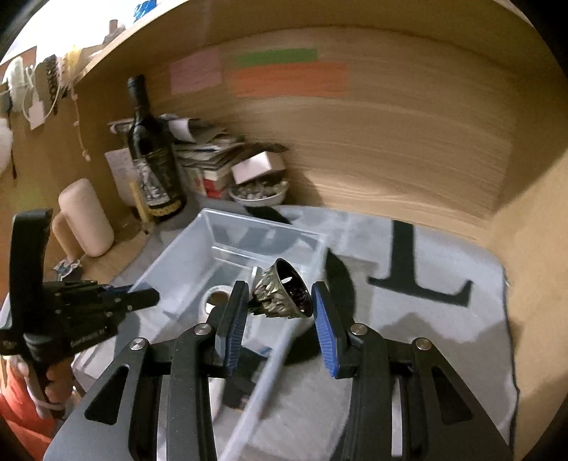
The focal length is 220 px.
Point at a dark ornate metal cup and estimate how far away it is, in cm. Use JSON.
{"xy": [284, 295], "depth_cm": 10.9}
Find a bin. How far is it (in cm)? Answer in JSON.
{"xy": [185, 249], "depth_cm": 25.2}
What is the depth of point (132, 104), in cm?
23.5
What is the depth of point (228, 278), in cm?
28.1
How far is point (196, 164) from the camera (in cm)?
34.7
